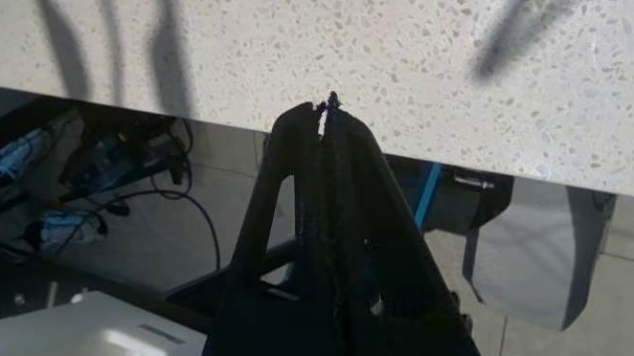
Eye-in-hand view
Comparing pixel (116, 263) and pixel (11, 9), the more distant object is pixel (116, 263).
The z-distance from the camera to pixel (119, 187) is 59.5 inches.
The estimated depth of pixel (566, 13) from the camera is 10.2 inches.
Of the two, pixel (87, 138) and pixel (512, 39), the one nearest the camera is pixel (512, 39).
The z-distance from the camera to pixel (454, 3) is 10.8 inches.
